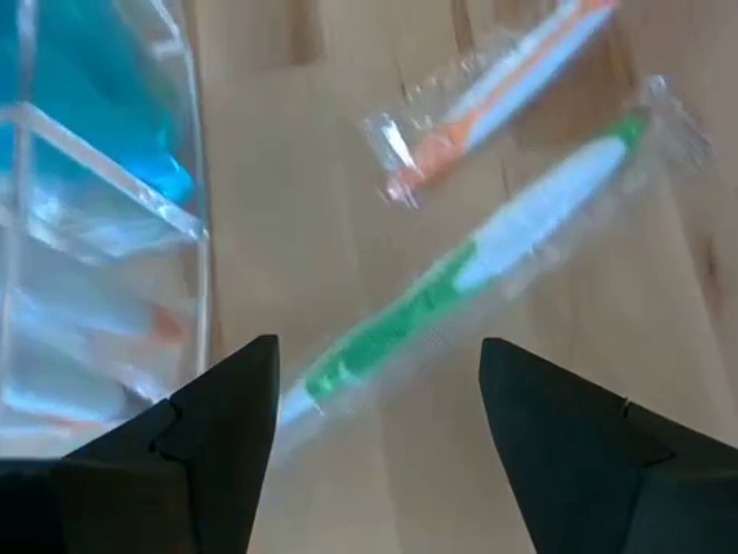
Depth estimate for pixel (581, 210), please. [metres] 0.144 m
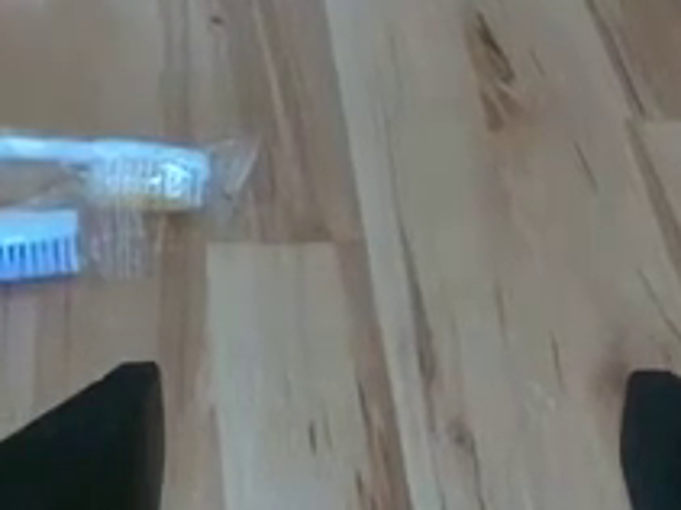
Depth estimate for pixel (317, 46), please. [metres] 0.327 m
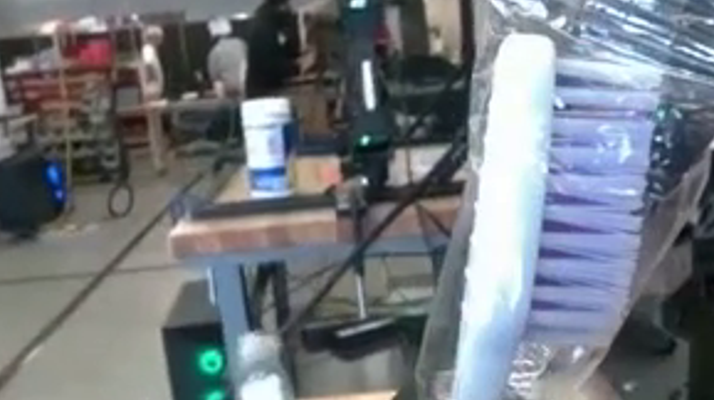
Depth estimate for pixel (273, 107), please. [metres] 1.783 m
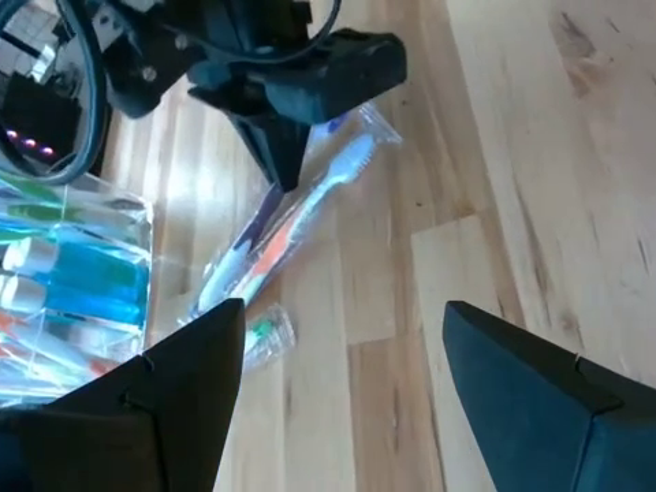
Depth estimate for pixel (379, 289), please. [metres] 0.230 m
